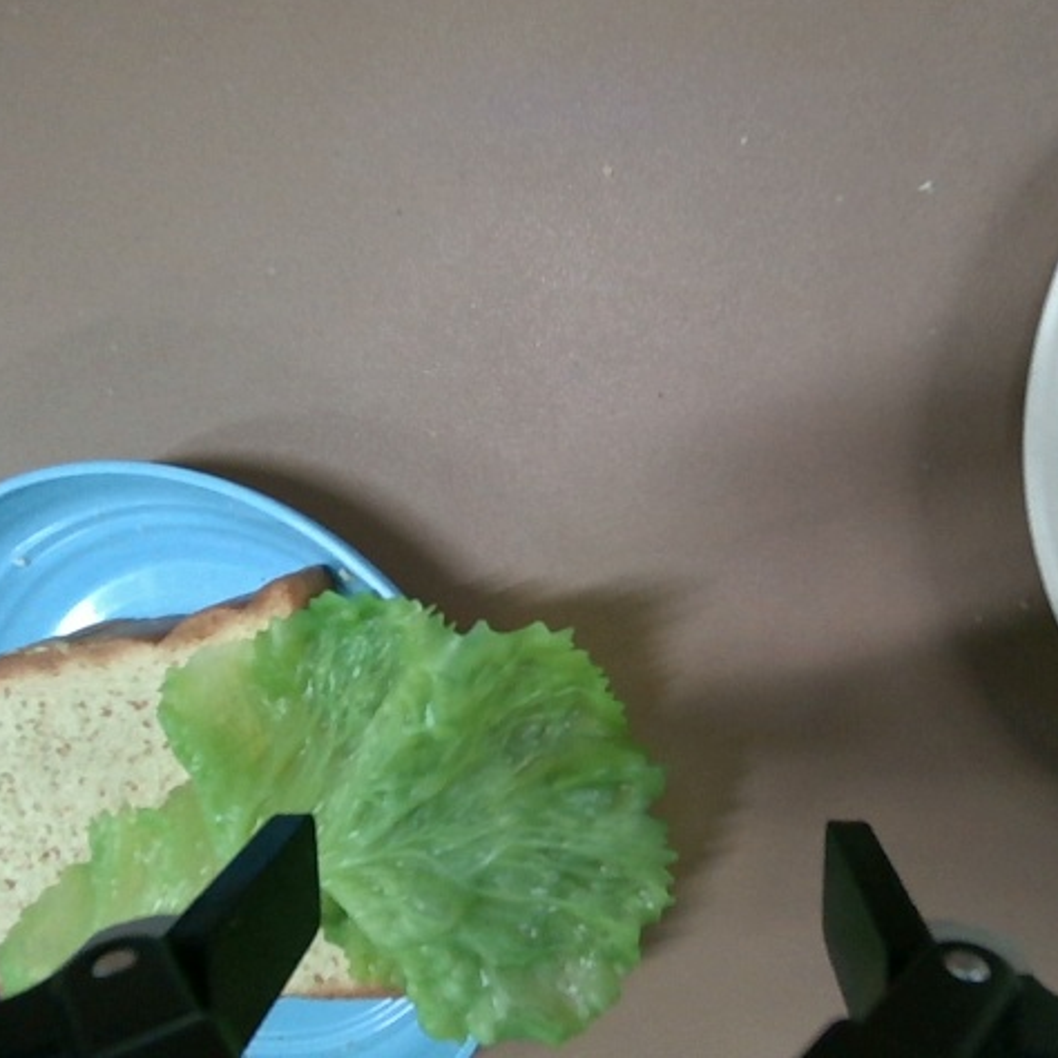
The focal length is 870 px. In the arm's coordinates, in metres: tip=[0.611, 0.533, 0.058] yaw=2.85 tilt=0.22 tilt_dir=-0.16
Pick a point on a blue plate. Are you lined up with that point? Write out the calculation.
Blue plate: at (63, 550)
Where the gripper would land: (622, 763)
Gap right in the image ≈ -0.158 m
Gap up in the image ≈ 0.044 m
Image right, in the arm's axes = (cos(yaw), sin(yaw)) = (cos(2.85), sin(2.85)) = (-0.958, 0.287)
Image up, in the arm's axes = (-sin(yaw), cos(yaw)) = (-0.287, -0.958)
Move = gap right × image right + gap up × image up = -0.158 × (-0.958, 0.287) + 0.044 × (-0.287, -0.958) = (0.139, -0.087) m
New position = tip + move = (0.611, 0.533) + (0.139, -0.087) = (0.750, 0.446) m
Length of the move = √(0.139² + (-0.087)²) = 0.164 m
Lined up (within 0.02 m)? 0.164 ≥ 0.02, so no
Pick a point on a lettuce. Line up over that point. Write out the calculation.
Lettuce: at (469, 773)
Where the gripper would land: (622, 763)
Gap right in the image ≈ -0.032 m
Gap up in the image ≈ 0.001 m
Image right, in the arm's axes = (cos(yaw), sin(yaw)) = (cos(2.85), sin(2.85)) = (-0.958, 0.287)
Image up, in the arm's axes = (-sin(yaw), cos(yaw)) = (-0.287, -0.958)
Move = gap right × image right + gap up × image up = -0.032 × (-0.958, 0.287) + 0.001 × (-0.287, -0.958) = (0.030, -0.010) m
New position = tip + move = (0.611, 0.533) + (0.030, -0.010) = (0.641, 0.523) m
Length of the move = √(0.030² + (-0.010)²) = 0.032 m
Lined up before the move (within 0.02 m)? 0.032 ≥ 0.02, so no
